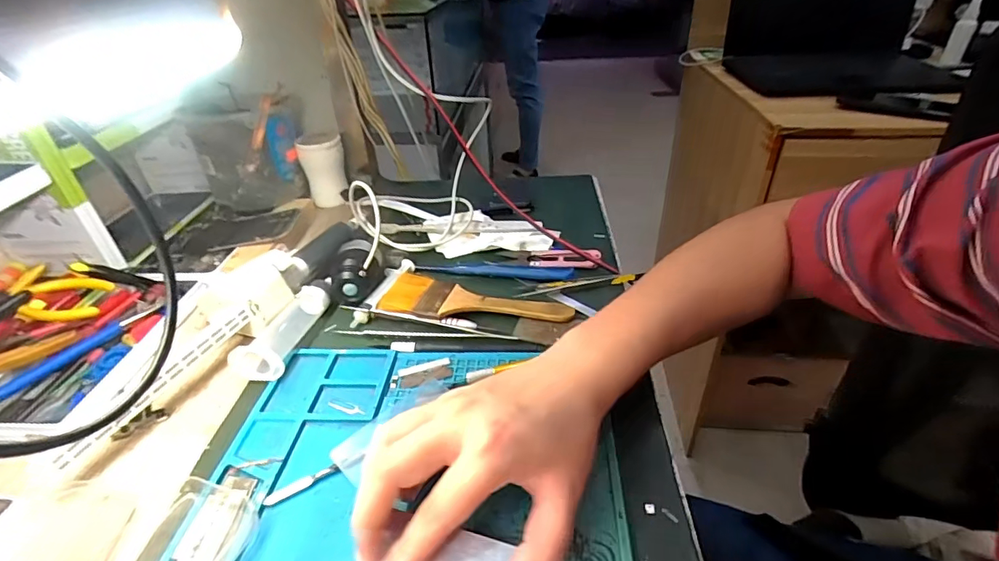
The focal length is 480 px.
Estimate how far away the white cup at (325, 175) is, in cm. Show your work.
Opposite edges: (316, 134), (330, 208)
Actual size across the view ≈ 9.6 cm
Size in the image = sqrt((330 - 316)^2 + (208 - 134)^2) = 75 px
Distance from the camera = focal length * actual size / size in the image = 480 * 9.6 / 75 = 61.4 cm
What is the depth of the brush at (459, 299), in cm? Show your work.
Opposite edges: (386, 289), (572, 318)
Actual size across the view ≈ 16.3 cm
Size in the image = sqrt((572 - 386)^2 + (318 - 289)^2) = 188 px
Distance from the camera = focal length * actual size / size in the image = 480 * 16.3 / 188 = 41.6 cm
